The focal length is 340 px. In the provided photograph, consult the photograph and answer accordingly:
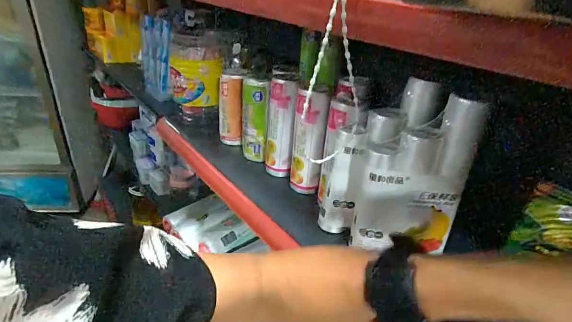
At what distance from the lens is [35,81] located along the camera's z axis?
142.3 centimetres

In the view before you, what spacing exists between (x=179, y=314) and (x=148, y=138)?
1266mm

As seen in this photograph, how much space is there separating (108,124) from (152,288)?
1.69 metres

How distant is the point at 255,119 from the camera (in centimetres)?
73.2

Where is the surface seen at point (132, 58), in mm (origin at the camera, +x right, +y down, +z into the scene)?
(-656, -441, 1432)

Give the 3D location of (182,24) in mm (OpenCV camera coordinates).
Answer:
(-344, -455, 1114)

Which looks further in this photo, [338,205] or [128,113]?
[128,113]

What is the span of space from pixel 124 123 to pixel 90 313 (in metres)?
1.65

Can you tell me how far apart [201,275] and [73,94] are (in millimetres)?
1837

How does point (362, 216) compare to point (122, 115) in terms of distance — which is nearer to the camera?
point (362, 216)

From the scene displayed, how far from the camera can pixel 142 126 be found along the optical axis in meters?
1.42

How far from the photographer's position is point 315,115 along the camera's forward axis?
1.954 ft

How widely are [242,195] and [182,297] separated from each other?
0.45 meters

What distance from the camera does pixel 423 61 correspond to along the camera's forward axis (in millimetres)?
450

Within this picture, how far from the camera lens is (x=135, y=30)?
1.32 meters

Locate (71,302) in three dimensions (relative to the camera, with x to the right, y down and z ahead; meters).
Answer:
(-0.097, 0.064, 0.152)

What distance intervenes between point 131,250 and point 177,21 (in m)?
1.09

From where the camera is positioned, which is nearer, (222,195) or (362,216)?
(362,216)

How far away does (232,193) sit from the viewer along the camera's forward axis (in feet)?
2.25

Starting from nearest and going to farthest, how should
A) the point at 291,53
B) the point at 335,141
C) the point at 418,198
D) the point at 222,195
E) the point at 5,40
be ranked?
the point at 418,198, the point at 335,141, the point at 222,195, the point at 291,53, the point at 5,40

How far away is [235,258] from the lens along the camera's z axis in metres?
0.30

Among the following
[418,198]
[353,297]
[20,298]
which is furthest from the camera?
[418,198]

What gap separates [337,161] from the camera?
51.7 centimetres
